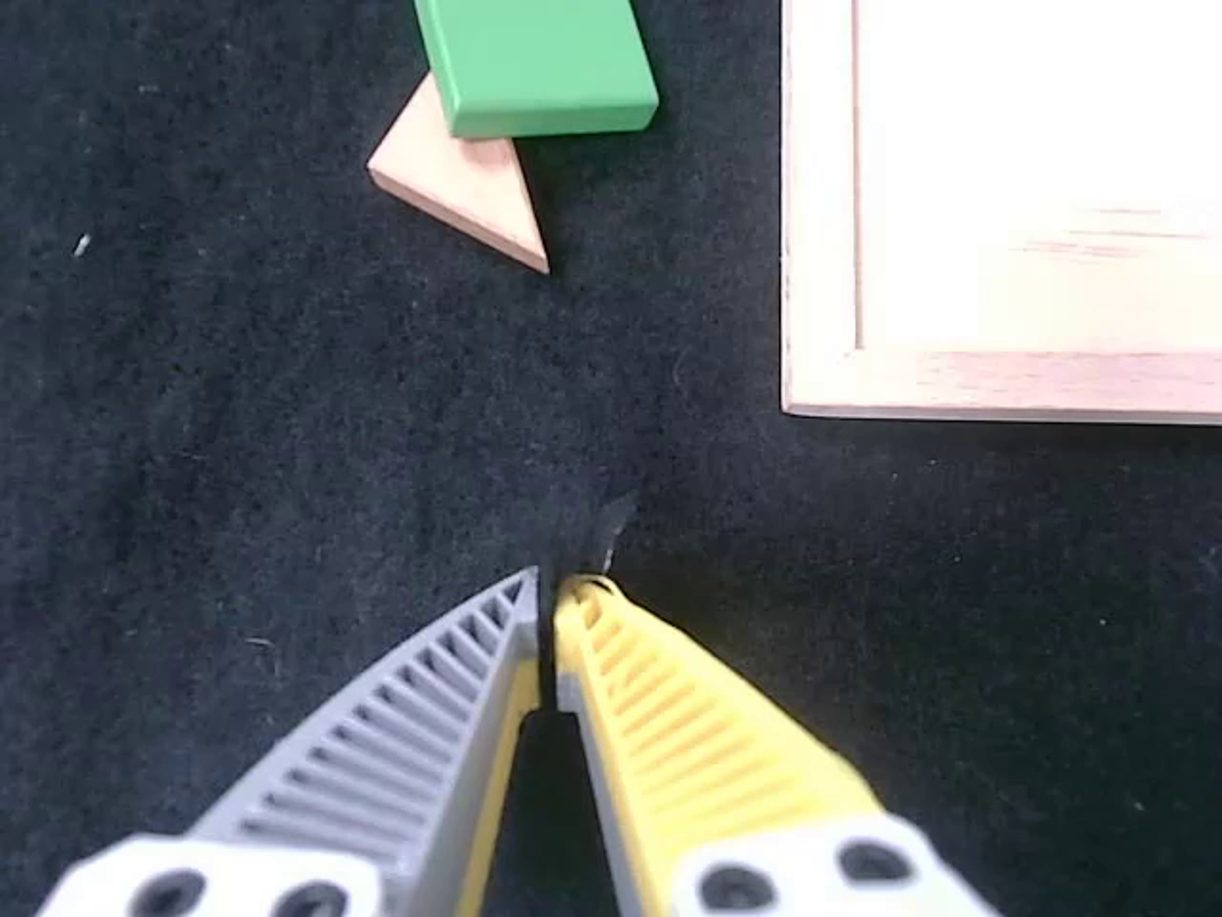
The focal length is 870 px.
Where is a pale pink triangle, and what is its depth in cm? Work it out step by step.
Position in the image: (468, 191)
Edge pixels: (393, 122), (534, 218)
Apparent span = sqrt((534 - 393)**2 + (218 - 122)**2) = 171 px
True span ~ 2.7 cm
Depth = focal length * true span / apparent span = 870 * 2.7 / 171 = 13.7 cm
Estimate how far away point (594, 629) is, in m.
0.114
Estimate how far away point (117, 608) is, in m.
0.141
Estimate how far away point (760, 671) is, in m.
0.136
